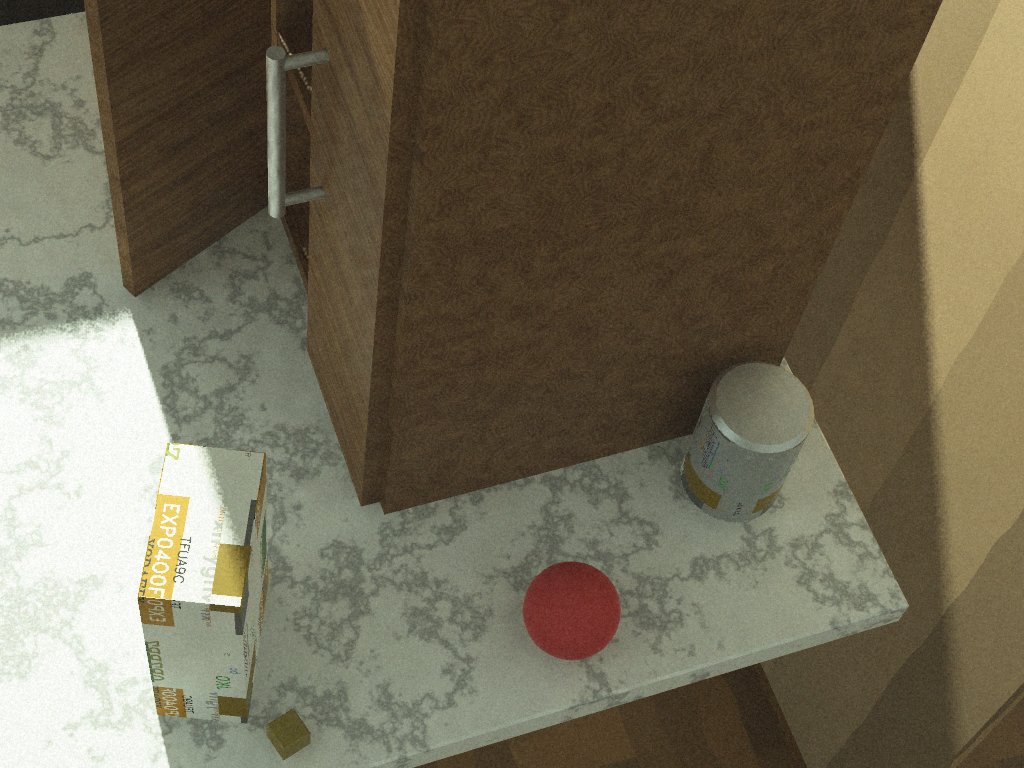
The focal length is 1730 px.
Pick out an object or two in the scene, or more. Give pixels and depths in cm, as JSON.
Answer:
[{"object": "ball", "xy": [571, 610], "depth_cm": 114.4}, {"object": "can", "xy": [746, 440], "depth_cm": 117.4}]

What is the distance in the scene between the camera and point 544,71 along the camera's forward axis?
0.876m

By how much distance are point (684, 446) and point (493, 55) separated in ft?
1.670

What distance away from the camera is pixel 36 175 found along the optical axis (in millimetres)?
1362

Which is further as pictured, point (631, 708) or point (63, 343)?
point (631, 708)

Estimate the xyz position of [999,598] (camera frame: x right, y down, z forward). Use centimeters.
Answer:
(42.9, 18.9, 152.5)

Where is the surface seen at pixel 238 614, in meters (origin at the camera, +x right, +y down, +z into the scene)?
(-0.157, 0.133, 0.998)

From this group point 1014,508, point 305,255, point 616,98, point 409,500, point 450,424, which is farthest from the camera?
point 1014,508

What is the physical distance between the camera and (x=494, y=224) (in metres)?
0.976

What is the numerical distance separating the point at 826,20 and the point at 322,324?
0.443 metres

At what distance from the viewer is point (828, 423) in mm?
1771

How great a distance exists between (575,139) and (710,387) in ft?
1.169

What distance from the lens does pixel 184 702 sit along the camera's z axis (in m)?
1.119

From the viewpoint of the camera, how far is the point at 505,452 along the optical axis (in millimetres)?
1221

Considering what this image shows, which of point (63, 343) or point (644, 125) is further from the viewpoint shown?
point (63, 343)

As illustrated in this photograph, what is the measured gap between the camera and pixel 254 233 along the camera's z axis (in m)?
1.356

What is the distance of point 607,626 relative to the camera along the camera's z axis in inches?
45.45

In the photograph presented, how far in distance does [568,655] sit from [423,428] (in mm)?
180
